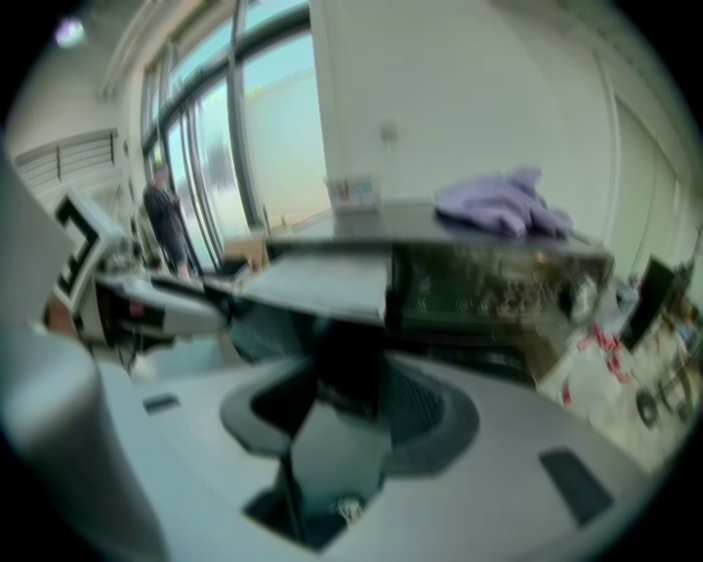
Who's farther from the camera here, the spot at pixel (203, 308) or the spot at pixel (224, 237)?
The spot at pixel (224, 237)
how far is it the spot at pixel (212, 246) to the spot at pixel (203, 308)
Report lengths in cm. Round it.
About 241cm
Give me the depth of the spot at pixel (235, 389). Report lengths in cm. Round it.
About 6cm
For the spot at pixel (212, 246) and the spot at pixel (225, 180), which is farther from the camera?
The spot at pixel (212, 246)
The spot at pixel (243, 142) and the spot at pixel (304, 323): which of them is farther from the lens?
The spot at pixel (243, 142)
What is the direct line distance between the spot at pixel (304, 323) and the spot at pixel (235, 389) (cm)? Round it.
About 6cm
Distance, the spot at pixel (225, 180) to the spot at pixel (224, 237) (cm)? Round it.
About 70cm
